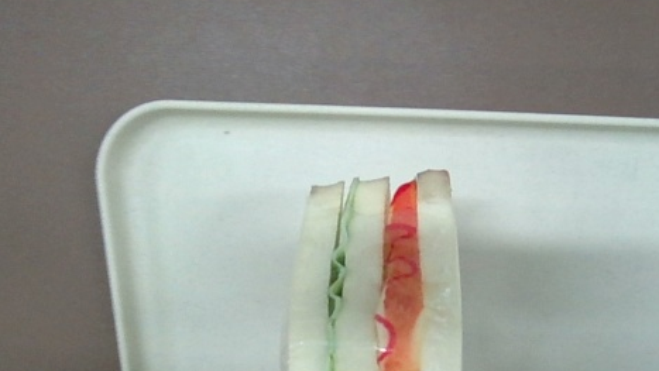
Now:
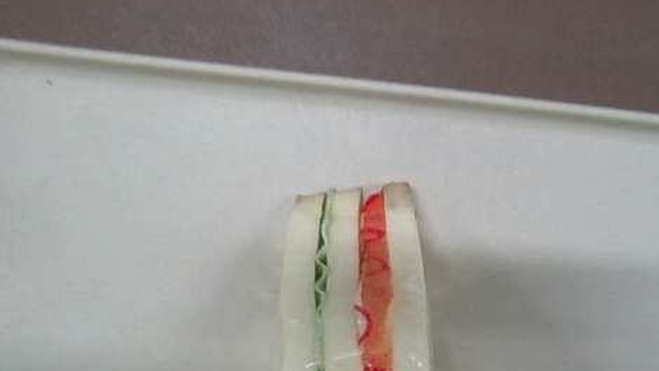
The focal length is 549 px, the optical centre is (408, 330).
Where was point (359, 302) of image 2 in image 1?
moved
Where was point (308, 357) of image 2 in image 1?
moved
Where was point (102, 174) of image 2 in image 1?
[269, 208]
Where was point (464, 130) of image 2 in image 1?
[588, 148]
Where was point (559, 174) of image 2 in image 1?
out of view
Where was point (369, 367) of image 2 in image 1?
moved
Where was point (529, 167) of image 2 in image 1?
[647, 176]
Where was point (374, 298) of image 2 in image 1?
moved
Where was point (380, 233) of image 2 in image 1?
moved
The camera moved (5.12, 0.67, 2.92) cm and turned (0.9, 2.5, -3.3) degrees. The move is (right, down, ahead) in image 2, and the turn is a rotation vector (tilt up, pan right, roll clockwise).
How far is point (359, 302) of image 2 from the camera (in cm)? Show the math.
In image 1: it moved, so can't triangulate
Depth by eye ≈ 16.7 cm
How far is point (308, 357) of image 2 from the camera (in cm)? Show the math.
In image 1: it moved, so can't triangulate
Depth by eye ≈ 16.3 cm
